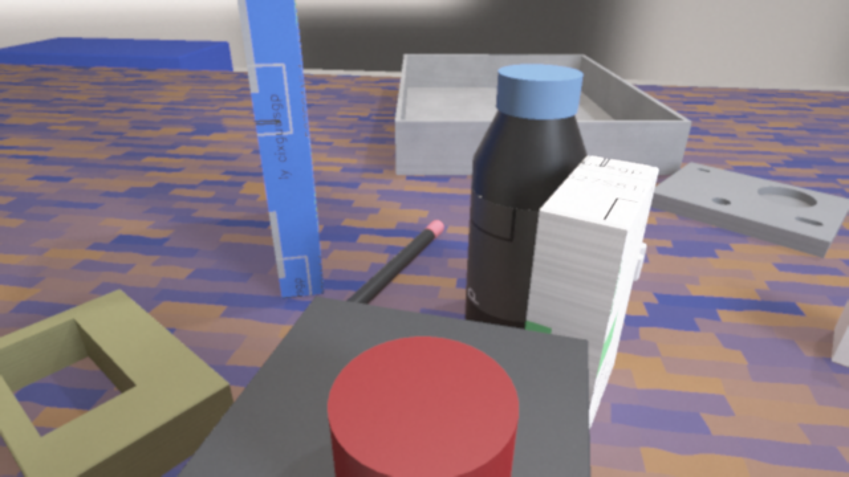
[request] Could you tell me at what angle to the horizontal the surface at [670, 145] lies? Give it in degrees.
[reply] ~90°
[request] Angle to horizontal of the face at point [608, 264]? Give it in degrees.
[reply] ~90°
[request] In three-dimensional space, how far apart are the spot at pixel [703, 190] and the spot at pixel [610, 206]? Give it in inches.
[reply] ~9 inches
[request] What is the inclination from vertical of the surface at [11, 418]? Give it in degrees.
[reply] ~90°
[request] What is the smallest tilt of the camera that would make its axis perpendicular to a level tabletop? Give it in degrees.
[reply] ~61°
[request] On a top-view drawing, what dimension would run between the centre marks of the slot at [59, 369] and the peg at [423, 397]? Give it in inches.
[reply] ~6 inches
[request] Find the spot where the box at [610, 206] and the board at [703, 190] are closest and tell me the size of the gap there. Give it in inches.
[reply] ~6 inches
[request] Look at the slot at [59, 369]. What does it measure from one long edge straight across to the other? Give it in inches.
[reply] ~1 inch
